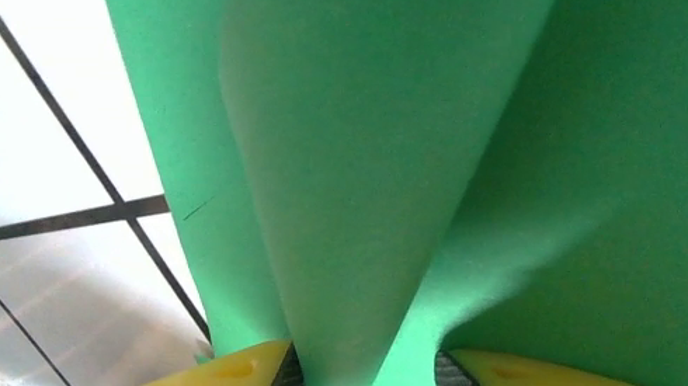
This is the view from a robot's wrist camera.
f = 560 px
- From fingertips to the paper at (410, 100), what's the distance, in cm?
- About 5.1 cm.
